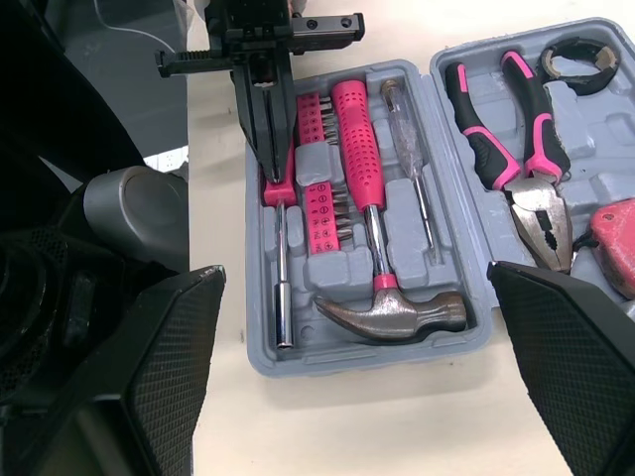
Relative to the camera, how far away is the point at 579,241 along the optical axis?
0.652 feet

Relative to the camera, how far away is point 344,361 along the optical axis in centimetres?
18.9

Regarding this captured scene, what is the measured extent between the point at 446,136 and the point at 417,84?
0.045 meters

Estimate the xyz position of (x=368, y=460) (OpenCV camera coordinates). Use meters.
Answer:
(0.024, 0.103, 0.186)

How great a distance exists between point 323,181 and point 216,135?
0.117 m

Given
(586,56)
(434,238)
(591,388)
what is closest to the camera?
(591,388)

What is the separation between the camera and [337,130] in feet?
0.846

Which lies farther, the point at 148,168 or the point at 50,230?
the point at 148,168

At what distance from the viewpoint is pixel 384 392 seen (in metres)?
0.199

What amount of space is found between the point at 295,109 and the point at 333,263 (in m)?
0.094

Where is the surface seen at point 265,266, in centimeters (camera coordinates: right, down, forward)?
(-2.9, 1.2, 21.8)

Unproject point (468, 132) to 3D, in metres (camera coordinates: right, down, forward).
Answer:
(0.091, -0.067, 0.233)

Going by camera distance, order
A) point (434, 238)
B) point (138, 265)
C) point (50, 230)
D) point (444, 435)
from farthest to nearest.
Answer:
point (138, 265) → point (50, 230) → point (434, 238) → point (444, 435)

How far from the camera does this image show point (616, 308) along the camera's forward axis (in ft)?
0.220

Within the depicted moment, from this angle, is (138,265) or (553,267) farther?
(138,265)

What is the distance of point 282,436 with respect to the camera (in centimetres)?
19.7

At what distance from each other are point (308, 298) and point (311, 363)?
0.122ft

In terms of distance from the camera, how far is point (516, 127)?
0.240 m

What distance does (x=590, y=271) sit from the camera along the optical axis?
0.648ft

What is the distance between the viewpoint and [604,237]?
7.45 inches

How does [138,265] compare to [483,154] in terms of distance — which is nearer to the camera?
[483,154]

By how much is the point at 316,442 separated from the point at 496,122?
215 mm

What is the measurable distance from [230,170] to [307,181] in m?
0.076
